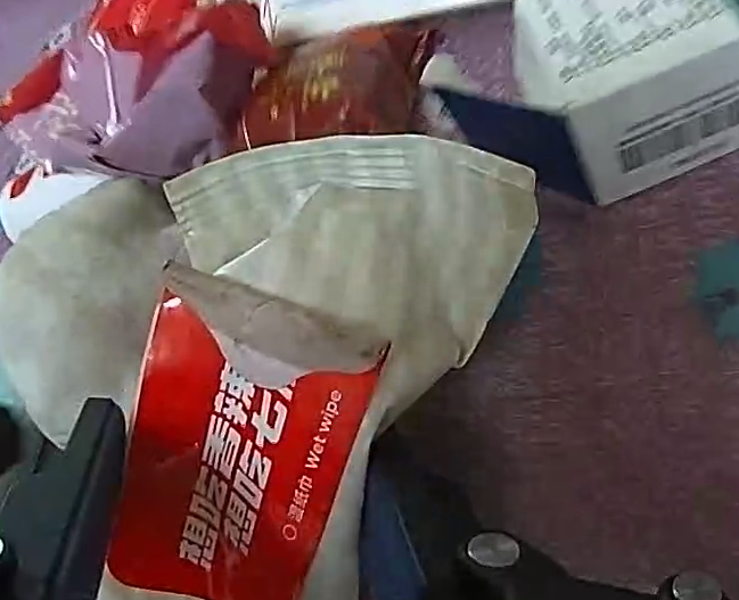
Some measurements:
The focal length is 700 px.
How far is it from the surface at (657,32) over to the red-and-white wet wipe packet @ (246,453)? (in inches) Round it. Don't use digits. -> four inches
What's farther from the viewpoint: the surface at (114,190) or the surface at (206,411)? -> the surface at (114,190)
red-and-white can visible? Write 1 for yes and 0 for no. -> 0
Check whether the camera can see a crumpled white wrapper. Write 1 for yes and 0 for no. -> 1
